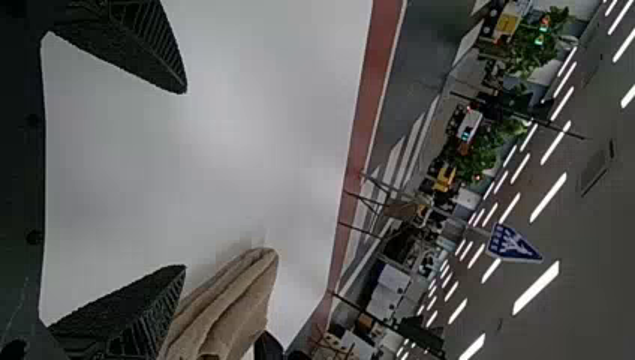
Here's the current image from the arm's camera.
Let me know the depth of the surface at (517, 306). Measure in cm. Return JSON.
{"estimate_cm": 496.8}
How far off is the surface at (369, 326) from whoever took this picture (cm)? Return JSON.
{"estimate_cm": 808.4}
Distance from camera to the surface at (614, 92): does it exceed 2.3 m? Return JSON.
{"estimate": true}
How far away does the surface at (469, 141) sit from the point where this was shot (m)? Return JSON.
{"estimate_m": 8.420}
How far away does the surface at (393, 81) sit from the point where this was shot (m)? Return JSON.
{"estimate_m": 3.408}
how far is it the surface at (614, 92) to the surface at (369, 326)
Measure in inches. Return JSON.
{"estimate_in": 270.3}
